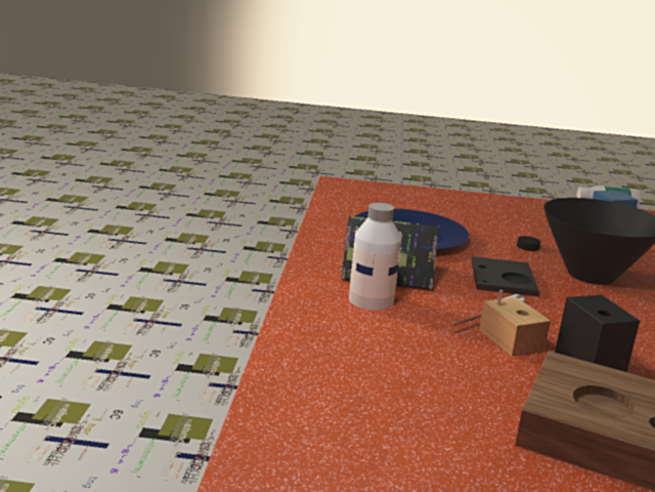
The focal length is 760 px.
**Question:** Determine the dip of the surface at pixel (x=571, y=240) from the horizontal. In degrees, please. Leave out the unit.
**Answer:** 62

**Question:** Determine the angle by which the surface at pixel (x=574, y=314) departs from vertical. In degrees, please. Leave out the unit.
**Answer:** 0

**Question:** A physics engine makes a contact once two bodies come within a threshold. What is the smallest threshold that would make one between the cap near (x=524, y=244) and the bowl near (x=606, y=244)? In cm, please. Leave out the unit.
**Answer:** 5

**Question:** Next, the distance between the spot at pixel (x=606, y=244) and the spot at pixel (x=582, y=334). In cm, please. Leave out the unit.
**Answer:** 23

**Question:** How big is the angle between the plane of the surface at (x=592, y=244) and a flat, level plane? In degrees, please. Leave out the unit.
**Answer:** 62

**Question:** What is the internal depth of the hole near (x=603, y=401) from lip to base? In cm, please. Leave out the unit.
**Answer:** 1

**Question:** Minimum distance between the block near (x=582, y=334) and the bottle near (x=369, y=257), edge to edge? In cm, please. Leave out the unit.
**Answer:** 20

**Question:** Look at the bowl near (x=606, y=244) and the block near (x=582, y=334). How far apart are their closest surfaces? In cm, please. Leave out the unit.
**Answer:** 17

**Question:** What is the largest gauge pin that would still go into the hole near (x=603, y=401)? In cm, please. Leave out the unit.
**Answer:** 5

